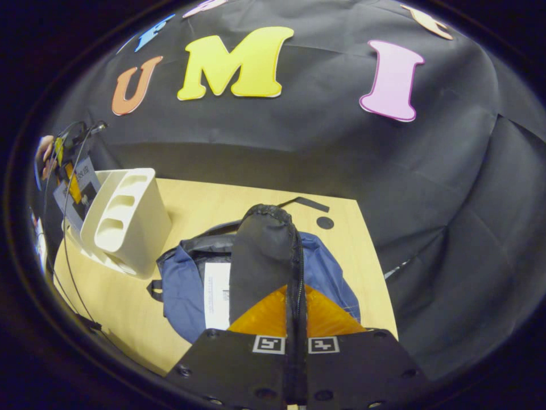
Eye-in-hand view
Prompt: Depth to the spot at pixel (276, 259), please. Use m.
Response: 0.164 metres

Prompt: which one is more distant the spot at pixel (348, 321) or the spot at pixel (365, 205)
Response: the spot at pixel (365, 205)

Prompt: Taking the spot at pixel (137, 237) as the reference, how far behind it is the spot at pixel (207, 205) in depth in m?
Response: 0.281 metres

Prompt: checking depth order, the spot at pixel (365, 118) or the spot at pixel (289, 174) nearer the camera?
Response: the spot at pixel (365, 118)

Prompt: What's the 3D distance the spot at pixel (289, 174) to the spot at pixel (365, 205) in m?
Response: 0.307 metres

